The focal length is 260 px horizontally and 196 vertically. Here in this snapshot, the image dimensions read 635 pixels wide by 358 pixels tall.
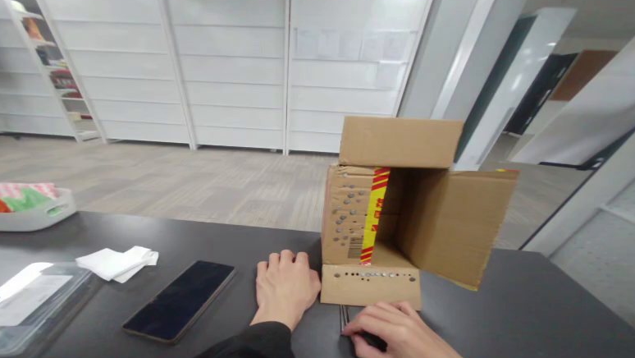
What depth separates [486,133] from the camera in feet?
11.183

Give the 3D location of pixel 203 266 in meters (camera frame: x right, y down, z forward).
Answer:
(-0.194, 0.194, 0.394)

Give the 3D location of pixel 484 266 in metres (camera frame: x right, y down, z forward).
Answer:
(0.212, 0.147, 0.319)

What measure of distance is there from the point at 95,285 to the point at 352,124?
1.629 feet

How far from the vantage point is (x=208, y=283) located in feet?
1.154

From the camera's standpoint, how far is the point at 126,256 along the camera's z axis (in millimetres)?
394

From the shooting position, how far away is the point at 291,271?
346 millimetres

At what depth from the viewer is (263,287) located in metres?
0.335

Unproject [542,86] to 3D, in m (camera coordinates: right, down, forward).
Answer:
(4.887, -2.552, 6.772)

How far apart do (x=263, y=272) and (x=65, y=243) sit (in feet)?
1.523

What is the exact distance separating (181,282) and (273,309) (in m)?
0.173

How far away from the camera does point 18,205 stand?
0.455 meters

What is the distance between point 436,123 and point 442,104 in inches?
114.38

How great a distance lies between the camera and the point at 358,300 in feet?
1.131

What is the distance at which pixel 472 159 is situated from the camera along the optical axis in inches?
134.24

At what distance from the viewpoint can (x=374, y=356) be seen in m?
0.242

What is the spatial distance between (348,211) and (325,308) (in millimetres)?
191
